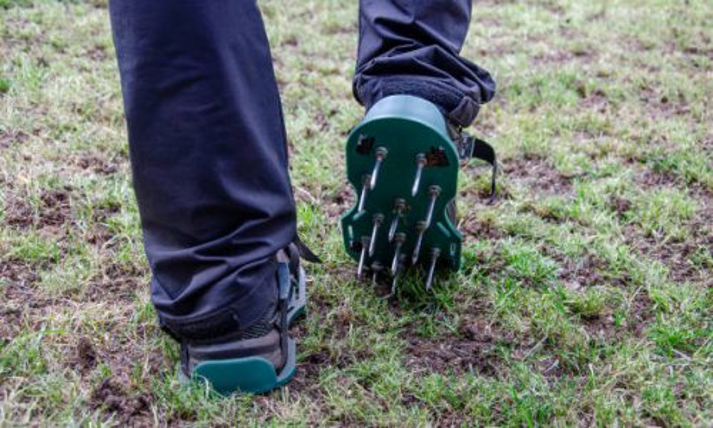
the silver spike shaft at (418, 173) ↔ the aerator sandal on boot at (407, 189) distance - 0.04 metres
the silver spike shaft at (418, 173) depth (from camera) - 1.25 metres
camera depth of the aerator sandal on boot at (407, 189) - 1.28 metres
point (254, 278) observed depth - 1.19 metres
